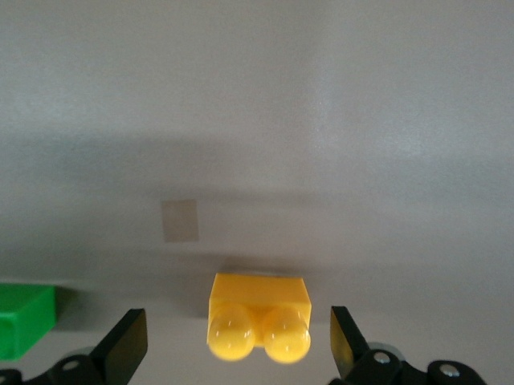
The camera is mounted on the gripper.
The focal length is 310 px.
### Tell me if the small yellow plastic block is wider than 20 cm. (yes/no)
no

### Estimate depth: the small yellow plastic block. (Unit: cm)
19.1 cm

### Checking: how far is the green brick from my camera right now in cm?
19.5 cm

